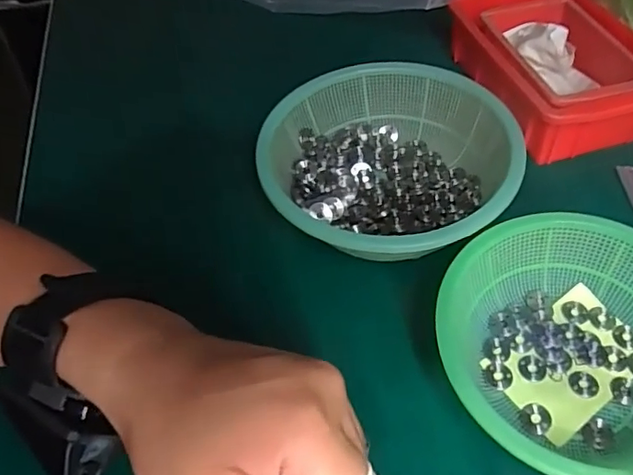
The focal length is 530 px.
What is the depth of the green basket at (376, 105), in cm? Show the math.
Opposite edges: (254, 158), (527, 158)
Real size: about 20.7 cm
Apparent size = 527 - 254 = 273 px
Distance = focal length * real size / apparent size = 530 * 20.7 / 273 = 40.2 cm
